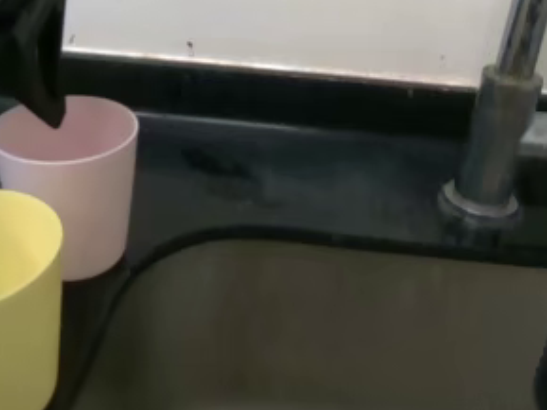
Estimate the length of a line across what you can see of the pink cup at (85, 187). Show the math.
Physical size: about 6.5 cm
Edges: (4, 187), (131, 187)
Apparent size = 131 - 4 = 127 px
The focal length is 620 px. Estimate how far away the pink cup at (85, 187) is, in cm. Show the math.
Distance from the camera = focal length * physical size / apparent size = 620 * 6.5 / 127 = 31.7 cm
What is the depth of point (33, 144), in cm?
35.2
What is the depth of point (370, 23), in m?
0.488
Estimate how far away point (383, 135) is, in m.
0.507
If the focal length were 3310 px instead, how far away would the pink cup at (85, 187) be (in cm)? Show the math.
Distance from the camera = focal length * physical size / apparent size = 3310 * 6.5 / 127 = 169.4 cm
